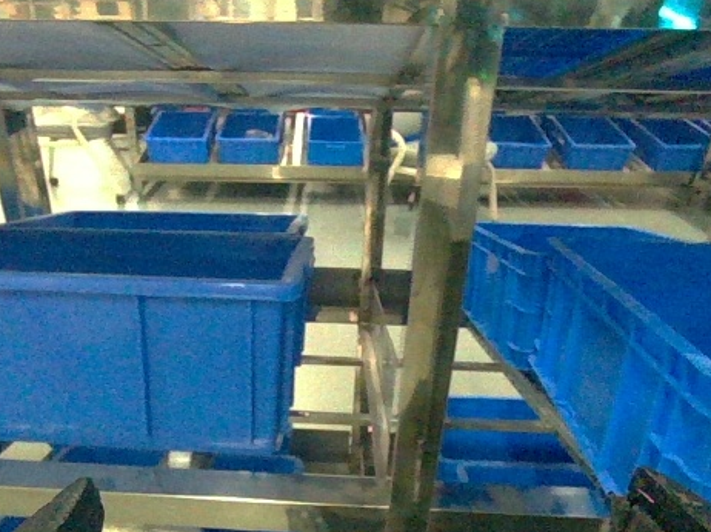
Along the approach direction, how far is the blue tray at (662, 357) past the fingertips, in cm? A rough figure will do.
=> 32 cm
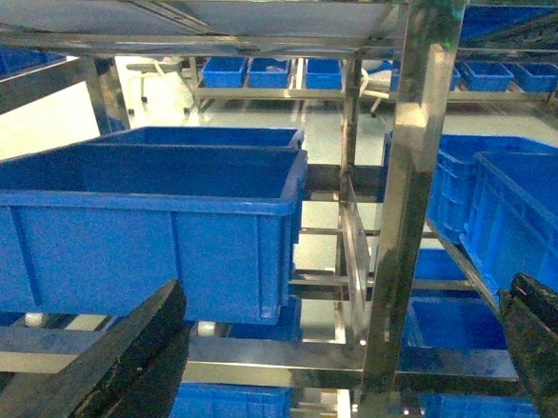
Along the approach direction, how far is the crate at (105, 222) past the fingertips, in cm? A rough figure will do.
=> 30 cm
